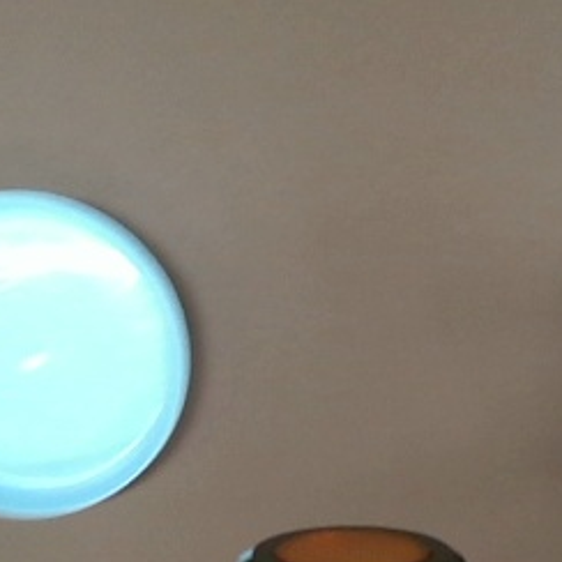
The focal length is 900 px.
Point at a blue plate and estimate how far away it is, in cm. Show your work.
Pixel: (19, 328)
Edges: (21, 192), (21, 517)
Size in pixels = 517 - 192 = 325 px
Physical size ≈ 18.8 cm
Distance = focal length × physical size / size in pixels = 900 × 18.8 / 325 = 52.1 cm
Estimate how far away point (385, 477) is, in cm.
55.4
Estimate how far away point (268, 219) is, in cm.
52.4
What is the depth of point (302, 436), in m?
0.546
